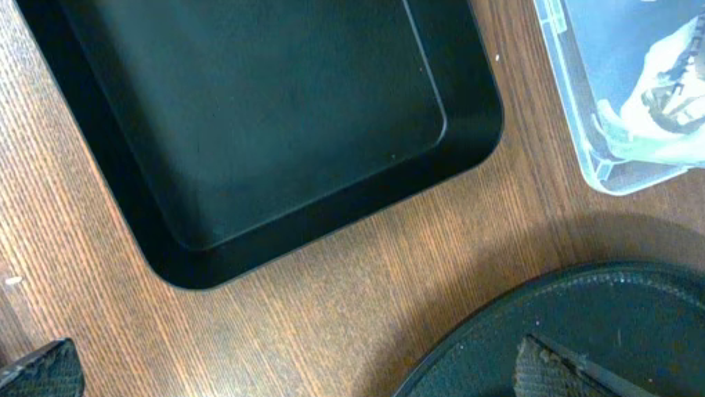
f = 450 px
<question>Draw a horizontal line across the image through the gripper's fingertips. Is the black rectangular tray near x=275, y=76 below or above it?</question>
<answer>Above.</answer>
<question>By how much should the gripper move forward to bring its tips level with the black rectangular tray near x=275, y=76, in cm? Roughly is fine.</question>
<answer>17</answer>
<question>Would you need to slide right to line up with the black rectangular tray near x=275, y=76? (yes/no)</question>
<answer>No.</answer>
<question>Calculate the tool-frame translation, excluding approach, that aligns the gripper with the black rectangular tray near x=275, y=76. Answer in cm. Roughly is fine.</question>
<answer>left: 2, then up: 3</answer>
